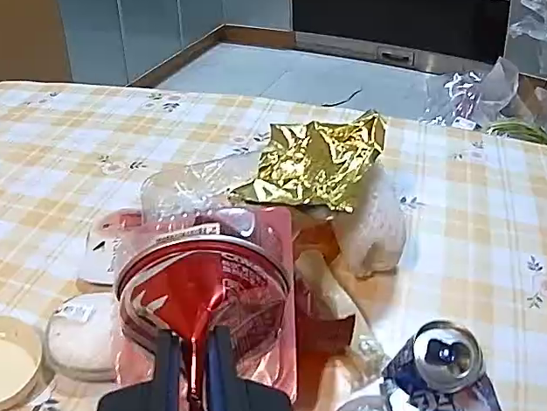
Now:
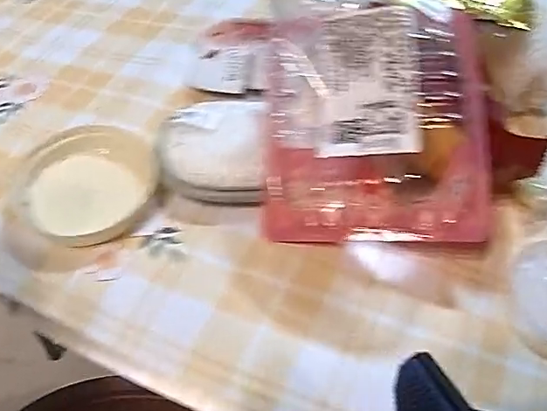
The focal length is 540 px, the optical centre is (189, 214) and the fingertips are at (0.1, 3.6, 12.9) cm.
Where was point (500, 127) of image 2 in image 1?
[304, 314]
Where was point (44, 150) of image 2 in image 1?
out of view
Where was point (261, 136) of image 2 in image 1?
[115, 330]
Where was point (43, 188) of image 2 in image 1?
out of view
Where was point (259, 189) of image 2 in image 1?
[117, 370]
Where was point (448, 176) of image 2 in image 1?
[263, 355]
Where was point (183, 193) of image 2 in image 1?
[62, 372]
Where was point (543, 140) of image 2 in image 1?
[345, 318]
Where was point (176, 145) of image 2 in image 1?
[56, 335]
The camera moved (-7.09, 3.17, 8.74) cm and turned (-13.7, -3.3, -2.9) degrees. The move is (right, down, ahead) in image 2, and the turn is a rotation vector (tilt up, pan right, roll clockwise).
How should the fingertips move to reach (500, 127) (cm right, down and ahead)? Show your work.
In image 1: (304, 314)
Lens distortion: too large to triangulate
Depth ≈ 24.6 cm
Right of the camera ≈ 16.3 cm
Down from the camera ≈ -4.5 cm
From the fingertips = (right, down, depth) − fingertips = (16.3, -4.5, 24.6) − (0.1, 3.6, 12.9) = (16.2, -8.1, 11.7) cm
Between the fingers? no
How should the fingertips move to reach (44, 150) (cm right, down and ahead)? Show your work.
In image 1: out of view, so can't triangulate
Depth ≈ 34.5 cm
Right of the camera ≈ -9.6 cm
Down from the camera ≈ -4.2 cm
From the fingertips = (right, down, depth) − fingertips = (-9.6, -4.2, 34.5) − (0.1, 3.6, 12.9) = (-9.7, -7.8, 21.6) cm
Between the fingers? no
